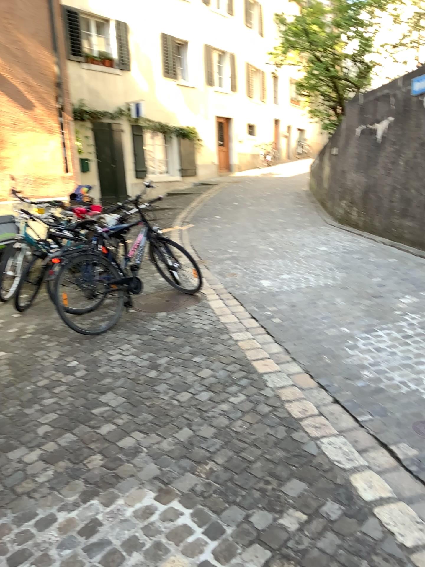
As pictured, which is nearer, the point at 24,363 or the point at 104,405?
the point at 104,405

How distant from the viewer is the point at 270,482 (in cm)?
202

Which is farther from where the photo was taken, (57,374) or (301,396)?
(57,374)

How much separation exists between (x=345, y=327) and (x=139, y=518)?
7.80 feet

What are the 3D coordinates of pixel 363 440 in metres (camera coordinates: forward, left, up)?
(2.29, -0.73, -0.77)

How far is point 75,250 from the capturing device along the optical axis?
13.6 ft

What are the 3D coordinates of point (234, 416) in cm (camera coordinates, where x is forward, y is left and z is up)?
(256, -12, -73)

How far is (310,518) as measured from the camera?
1.81m

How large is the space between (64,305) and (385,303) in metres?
2.84

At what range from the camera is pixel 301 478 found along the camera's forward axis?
6.66ft

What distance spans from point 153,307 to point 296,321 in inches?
56.6

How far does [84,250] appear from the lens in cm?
414

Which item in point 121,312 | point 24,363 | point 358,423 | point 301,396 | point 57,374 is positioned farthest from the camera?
point 121,312

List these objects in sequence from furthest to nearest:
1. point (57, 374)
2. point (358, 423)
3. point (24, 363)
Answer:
point (24, 363) > point (57, 374) > point (358, 423)

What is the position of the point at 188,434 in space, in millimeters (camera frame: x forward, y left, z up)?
(2449, 131, -790)

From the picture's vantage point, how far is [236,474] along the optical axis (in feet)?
6.90

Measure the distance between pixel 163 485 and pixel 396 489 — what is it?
0.99m

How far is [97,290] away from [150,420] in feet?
5.93

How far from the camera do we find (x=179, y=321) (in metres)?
4.19

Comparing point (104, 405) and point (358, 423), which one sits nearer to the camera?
point (358, 423)

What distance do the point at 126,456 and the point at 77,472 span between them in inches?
9.3

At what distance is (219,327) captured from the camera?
3.94 m

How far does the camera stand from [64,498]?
2090 millimetres
